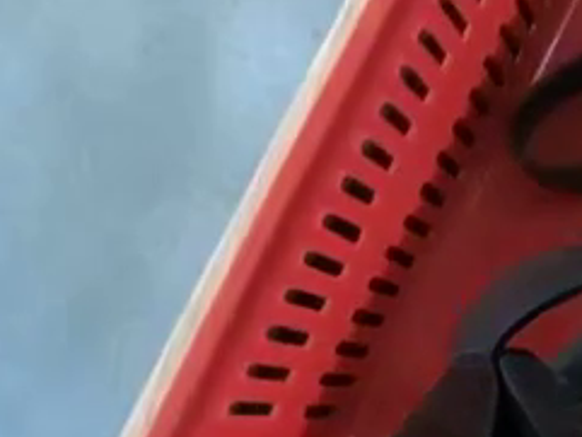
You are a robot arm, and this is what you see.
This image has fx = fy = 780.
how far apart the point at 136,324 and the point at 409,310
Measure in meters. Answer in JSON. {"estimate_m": 1.103}
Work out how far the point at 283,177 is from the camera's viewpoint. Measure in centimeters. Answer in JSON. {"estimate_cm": 11.8}
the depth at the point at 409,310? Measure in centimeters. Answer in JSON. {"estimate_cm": 15.4}
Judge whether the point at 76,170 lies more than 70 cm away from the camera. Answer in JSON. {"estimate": true}
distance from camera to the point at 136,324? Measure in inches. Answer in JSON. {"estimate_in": 48.0}
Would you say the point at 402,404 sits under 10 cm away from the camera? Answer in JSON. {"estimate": false}
